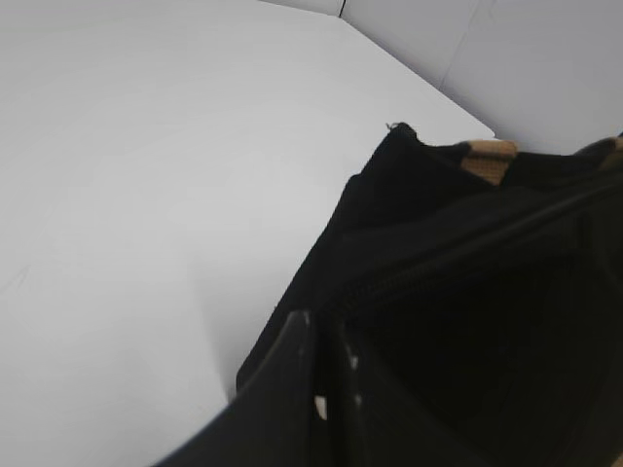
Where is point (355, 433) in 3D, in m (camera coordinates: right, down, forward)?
(0.006, 0.031, 0.070)

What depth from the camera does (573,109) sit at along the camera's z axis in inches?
27.08

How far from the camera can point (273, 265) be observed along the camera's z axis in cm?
34.5

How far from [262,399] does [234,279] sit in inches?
9.80

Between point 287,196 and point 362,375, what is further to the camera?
point 287,196

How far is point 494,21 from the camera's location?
30.11 inches

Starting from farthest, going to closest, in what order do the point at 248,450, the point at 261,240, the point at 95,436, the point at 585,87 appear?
the point at 585,87
the point at 261,240
the point at 95,436
the point at 248,450

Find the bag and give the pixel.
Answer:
(467, 293)

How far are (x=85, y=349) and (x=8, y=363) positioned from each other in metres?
0.03

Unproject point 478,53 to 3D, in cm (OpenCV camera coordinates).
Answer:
(27.1, -27.6, 79.5)

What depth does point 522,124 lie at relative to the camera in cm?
75.1

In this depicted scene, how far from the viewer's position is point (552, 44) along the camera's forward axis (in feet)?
2.30

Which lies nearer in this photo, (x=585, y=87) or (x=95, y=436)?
(x=95, y=436)

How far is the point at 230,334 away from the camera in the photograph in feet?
0.95

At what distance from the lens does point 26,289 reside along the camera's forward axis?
0.889ft

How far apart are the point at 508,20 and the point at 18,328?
766 mm

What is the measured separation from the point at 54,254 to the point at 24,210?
0.137 ft

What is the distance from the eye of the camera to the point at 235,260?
337 mm
